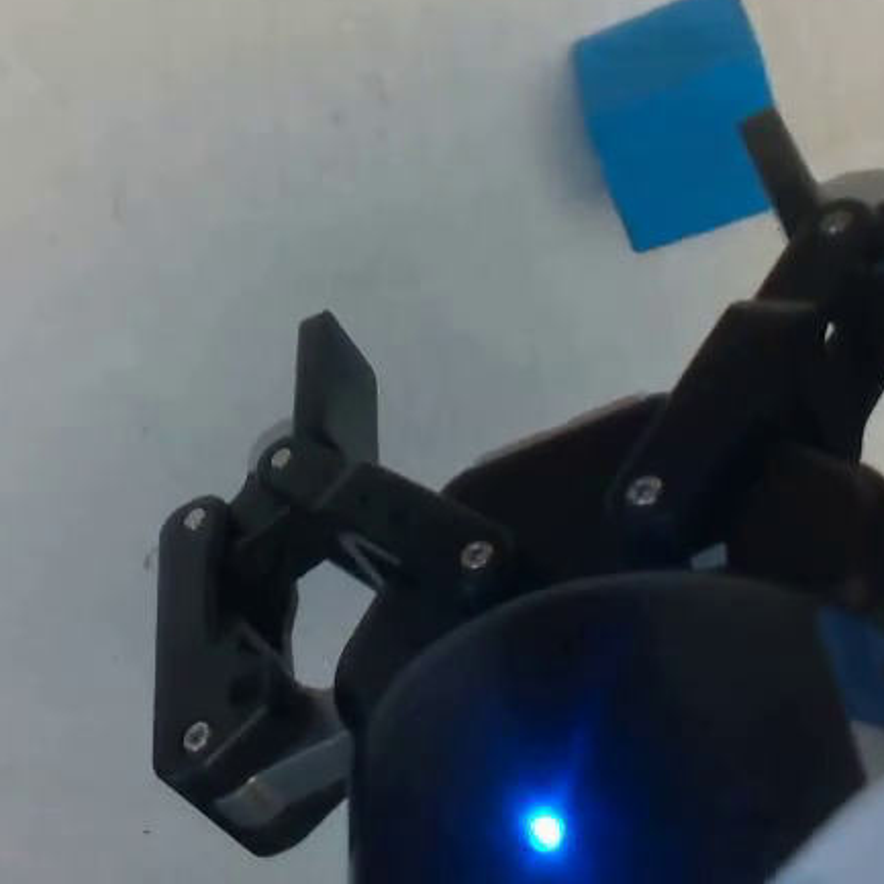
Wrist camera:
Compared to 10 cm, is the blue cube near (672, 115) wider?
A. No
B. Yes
A. No
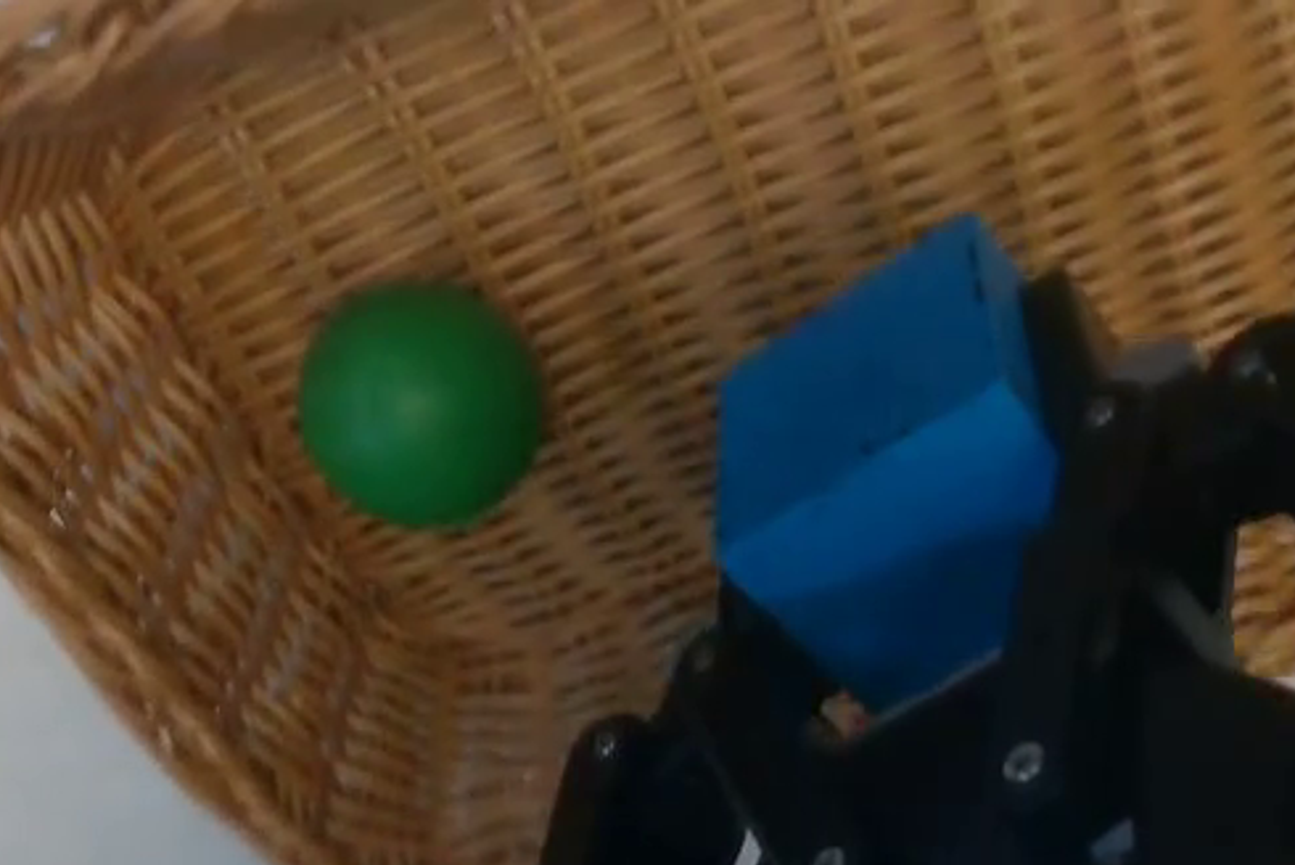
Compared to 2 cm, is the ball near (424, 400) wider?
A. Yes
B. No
A. Yes
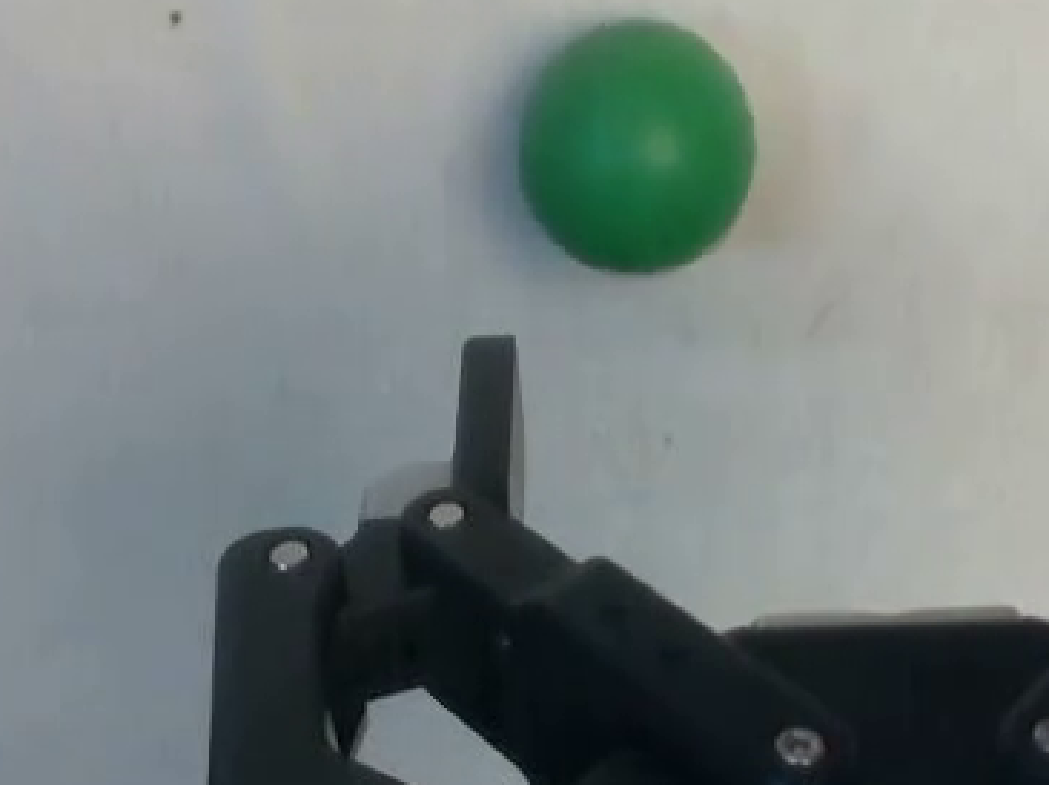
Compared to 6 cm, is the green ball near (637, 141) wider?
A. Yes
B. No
B. No
